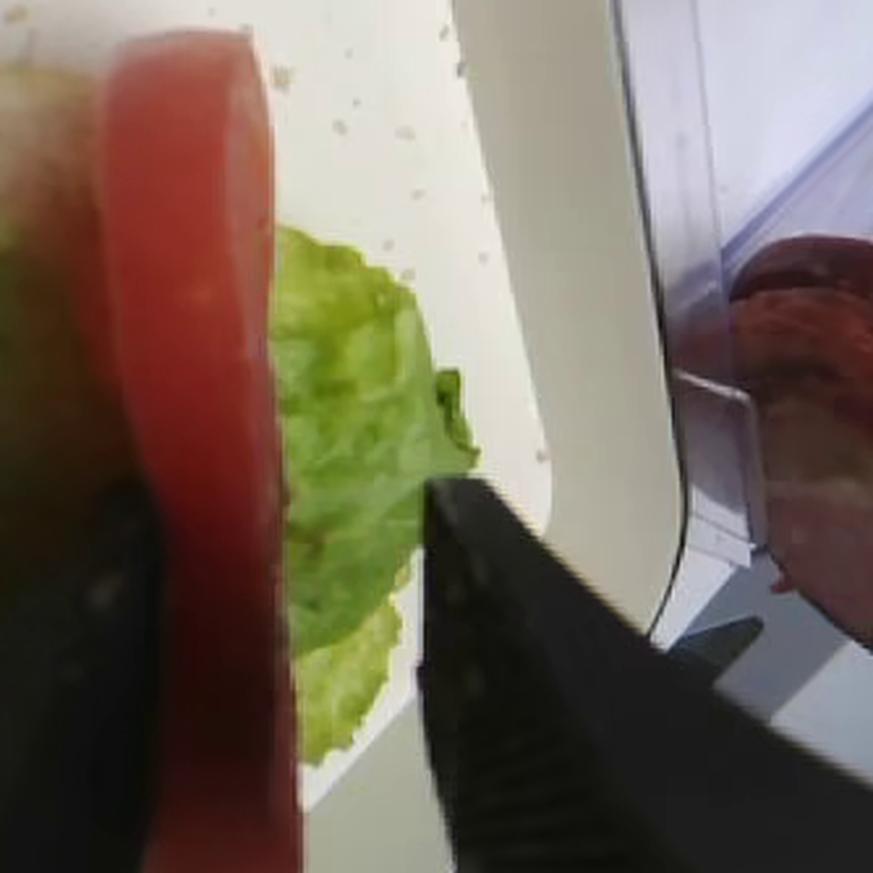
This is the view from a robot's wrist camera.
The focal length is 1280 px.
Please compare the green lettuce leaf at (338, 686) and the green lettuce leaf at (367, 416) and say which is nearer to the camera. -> The green lettuce leaf at (367, 416) is nearer the lens.
